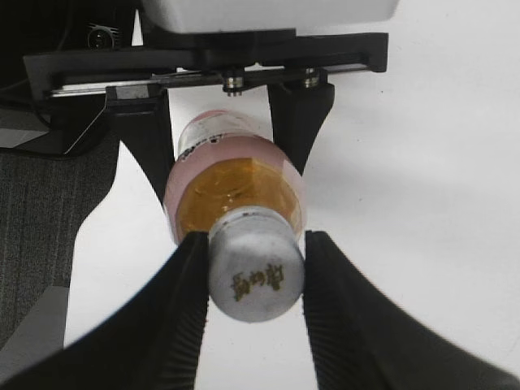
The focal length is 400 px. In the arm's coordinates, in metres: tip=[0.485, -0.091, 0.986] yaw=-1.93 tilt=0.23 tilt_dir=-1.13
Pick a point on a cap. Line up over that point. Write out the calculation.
Cap: pixel (256, 275)
Spot straight below the gripper: (258, 263)
Offset right in the image ≈ -0.002 m
Offset up in the image ≈ 0.000 m
Image right, in the arm's axes = (cos(yaw), sin(yaw)) = (cos(-1.93), sin(-1.93)) = (-0.352, -0.936)
Image up, in the arm's axes = (-sin(yaw), cos(yaw)) = (0.936, -0.352)
Move = offset right × image right + offset up × image up = -0.002 × (-0.352, -0.936) + 0.000 × (0.936, -0.352) = (0.001, 0.002) m
Target = tip + move = (0.485, -0.091) + (0.001, 0.002) = (0.486, -0.089) m
Length of the move = √(0.001² + 0.002²) = 0.002 m
Lined up already (within 0.02 m)? 0.002 < 0.02, so yes
